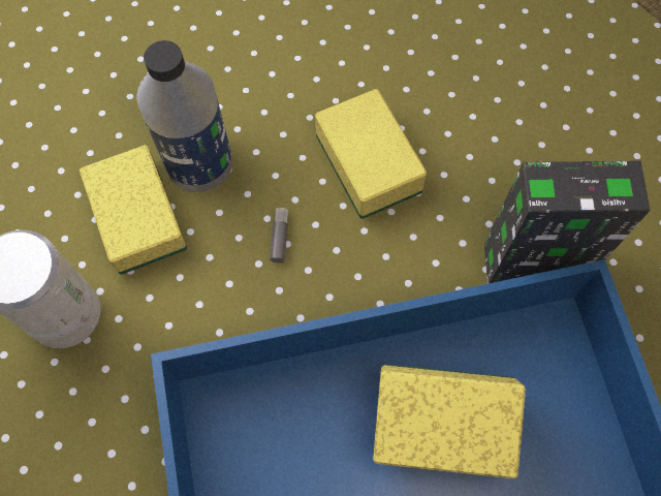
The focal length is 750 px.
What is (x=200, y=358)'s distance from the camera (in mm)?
614

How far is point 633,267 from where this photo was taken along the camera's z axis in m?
0.705

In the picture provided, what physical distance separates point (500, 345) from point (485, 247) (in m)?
0.093

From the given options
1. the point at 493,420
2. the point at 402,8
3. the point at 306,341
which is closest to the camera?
the point at 493,420

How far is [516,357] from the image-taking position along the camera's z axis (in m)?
0.670

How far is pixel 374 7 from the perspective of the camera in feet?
2.697

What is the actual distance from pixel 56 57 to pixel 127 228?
24.2cm

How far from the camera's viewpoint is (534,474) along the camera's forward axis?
63.2 centimetres

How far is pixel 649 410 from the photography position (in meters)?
0.586

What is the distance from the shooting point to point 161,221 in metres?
0.688

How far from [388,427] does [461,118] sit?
1.119 ft

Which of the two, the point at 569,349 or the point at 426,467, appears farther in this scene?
the point at 569,349

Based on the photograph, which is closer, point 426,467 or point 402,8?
point 426,467

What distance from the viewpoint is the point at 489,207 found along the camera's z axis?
730 millimetres

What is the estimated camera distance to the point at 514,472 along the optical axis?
0.571 meters

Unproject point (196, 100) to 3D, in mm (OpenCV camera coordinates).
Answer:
(-110, -121, 622)

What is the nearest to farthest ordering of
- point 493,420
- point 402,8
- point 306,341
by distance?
1. point 493,420
2. point 306,341
3. point 402,8

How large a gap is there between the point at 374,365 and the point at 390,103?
0.901ft

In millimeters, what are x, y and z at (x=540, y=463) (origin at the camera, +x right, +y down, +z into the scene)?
(177, 181, 636)

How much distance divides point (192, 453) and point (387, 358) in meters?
0.187

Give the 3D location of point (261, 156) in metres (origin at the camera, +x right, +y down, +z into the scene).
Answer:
(-0.069, -0.091, 0.753)

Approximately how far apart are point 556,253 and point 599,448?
0.562ft
